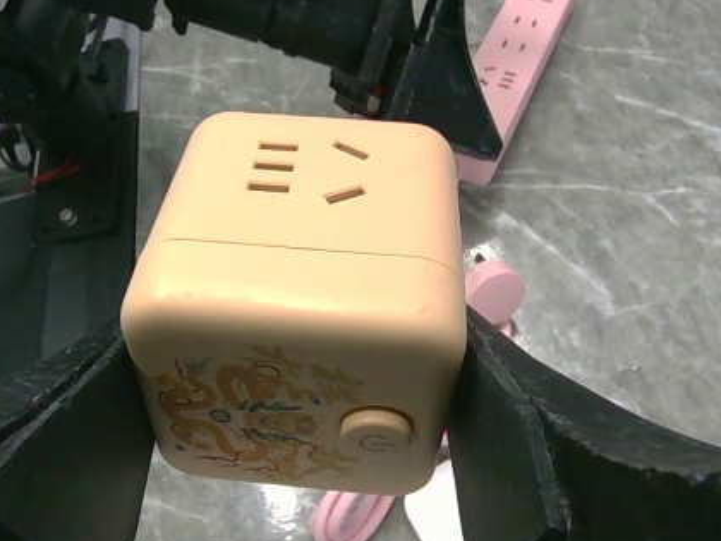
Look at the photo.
Question: Once the photo is flipped left to right, which side of the frame holds the long pale-pink power strip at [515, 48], left or right?
Answer: left

Question: Which direction, right or left as seen in the image, should the tan socket cube at [296, 306] be nudged to get it farther from the long pale-pink power strip?
Answer: left

Question: Rebuilding this photo as paper cutout layers, should the long pale-pink power strip be placed behind the tan socket cube at [296, 306]?
Answer: yes

Question: First claim: the long pale-pink power strip is closer to the camera than the tan socket cube at [296, 306]. Second claim: the tan socket cube at [296, 306] is closer to the camera than the long pale-pink power strip. Which should be accepted, the second claim or the first claim?
Answer: the second claim

Question: After turning the picture upside down, would the long pale-pink power strip end up nearer the bottom edge than the tan socket cube at [296, 306]?
Answer: yes

